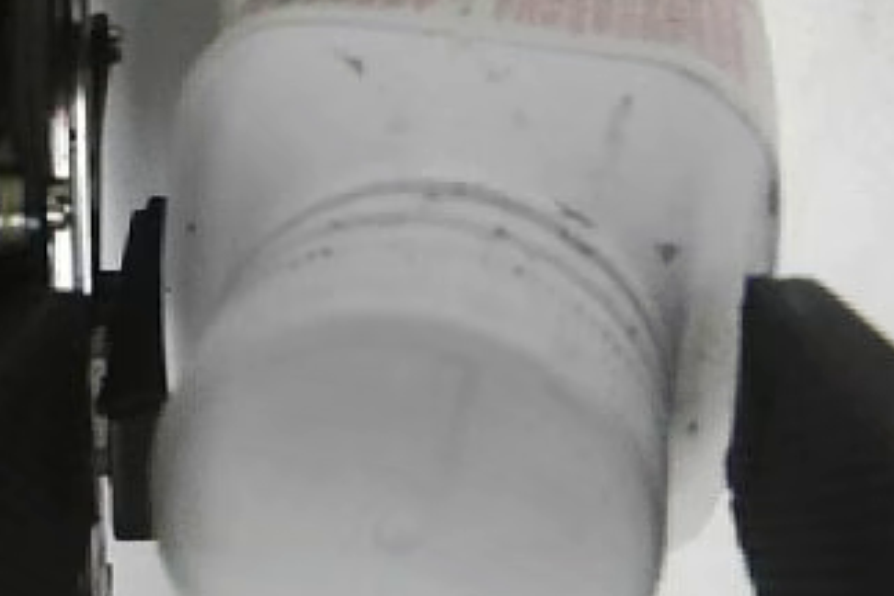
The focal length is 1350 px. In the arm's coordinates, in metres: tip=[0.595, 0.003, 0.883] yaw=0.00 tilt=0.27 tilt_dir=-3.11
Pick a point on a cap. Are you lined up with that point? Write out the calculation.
Cap: pixel (426, 522)
Going straight down, the gripper lands at: (415, 383)
Error right in the picture ≈ 0.006 m
Error up in the picture ≈ 0.006 m (as if seen from straight overhead; perspective puts the point's pixel below the landing spot)
Picture right, in the arm's axes = (cos(yaw), sin(yaw)) = (cos(0.00), sin(0.00)) = (1.000, 0.000)
Picture up, in the arm's axes = (-sin(yaw), cos(yaw)) = (0.000, 1.000)
Move = error right * picture right + error up * picture up = 0.006 * (1.000, 0.000) + 0.006 * (0.000, 1.000) = (0.006, 0.006) m
New position = tip + move = (0.595, 0.003) + (0.006, 0.006) = (0.601, 0.009) m
Distance to move = sqrt(0.006^2 + 0.006^2) = 0.008 m
Lined up (within 0.02 m)? 0.008 < 0.02, so yes
